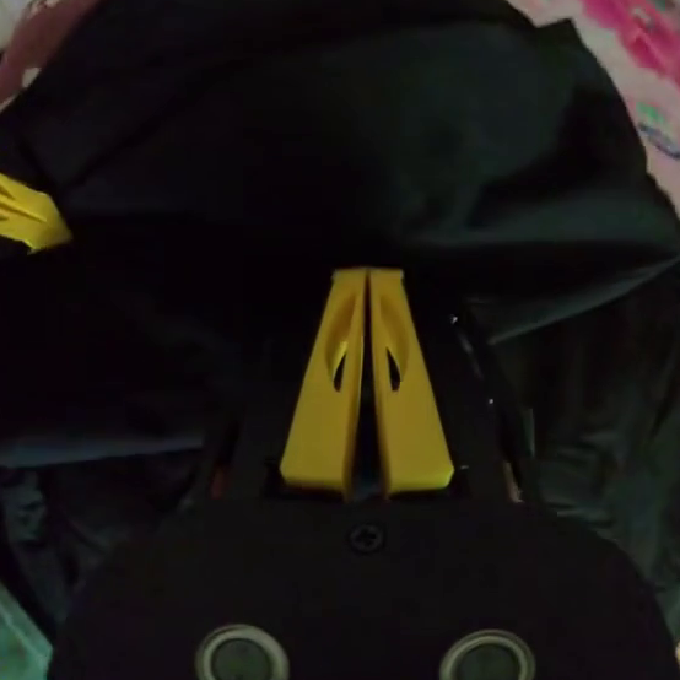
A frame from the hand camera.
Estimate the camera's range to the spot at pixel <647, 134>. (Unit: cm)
25.6 centimeters
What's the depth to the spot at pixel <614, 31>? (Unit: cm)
29.2 centimeters
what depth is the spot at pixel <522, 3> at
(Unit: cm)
26.2 centimeters
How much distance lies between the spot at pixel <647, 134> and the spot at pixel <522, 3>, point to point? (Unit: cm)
24.2 centimeters
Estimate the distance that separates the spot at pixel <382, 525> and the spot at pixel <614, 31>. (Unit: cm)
72.8 centimeters
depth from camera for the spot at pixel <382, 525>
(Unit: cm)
5.2 centimeters
